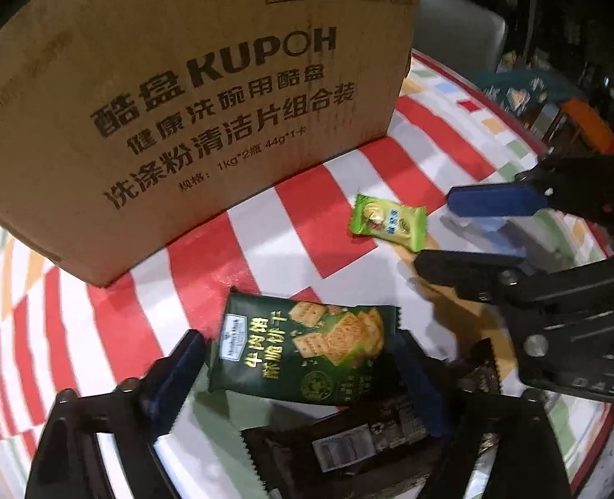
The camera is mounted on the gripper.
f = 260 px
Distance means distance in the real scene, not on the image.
**Question:** How far is the point at (x=433, y=419) from the point at (x=254, y=248)?
**Answer:** 11.8cm

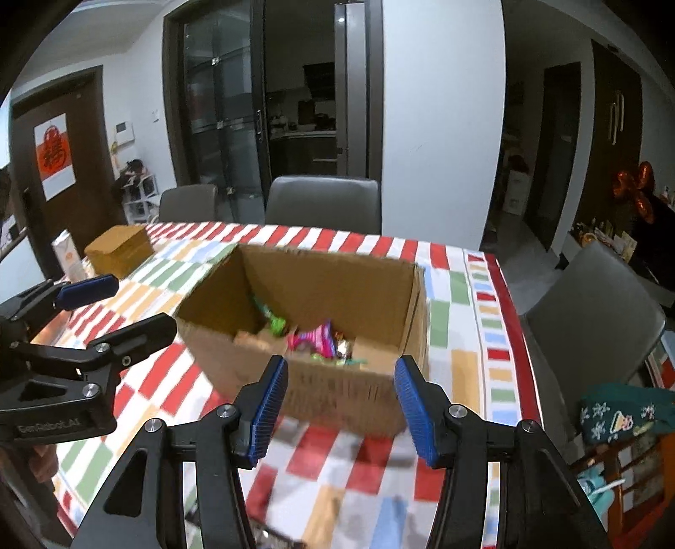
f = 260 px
**Question:** How far is the point at (x=487, y=169) from the point at (x=432, y=362)?
**Answer:** 117.3cm

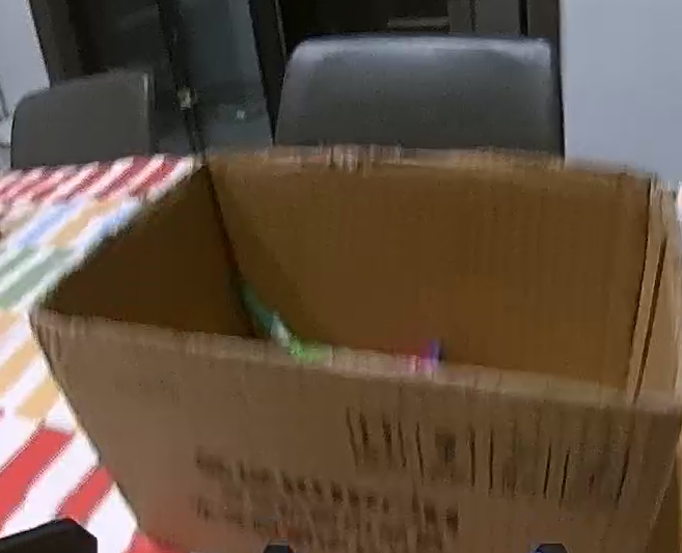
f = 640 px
**Question:** How far is the point at (x=453, y=11) from the point at (x=17, y=25)?
**Answer:** 139.9cm

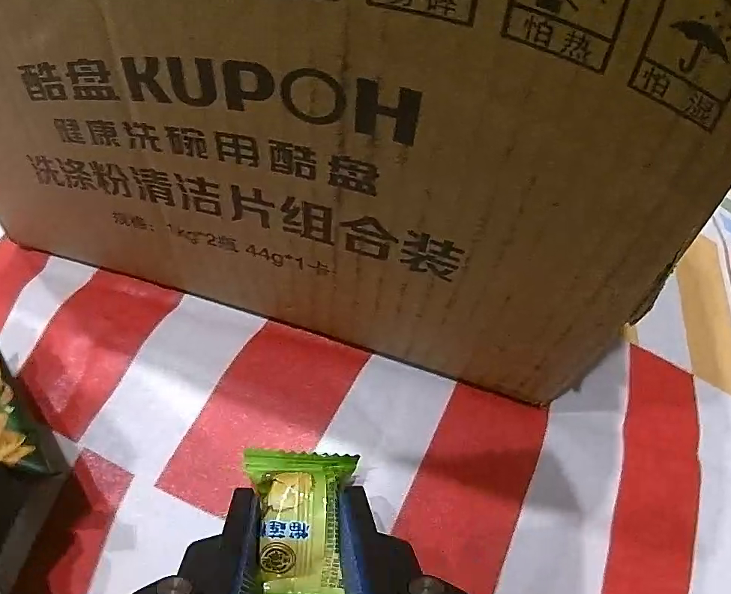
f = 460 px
**Question:** How far is the point at (x=52, y=519) from the point at (x=355, y=520)?
**Answer:** 9.5cm

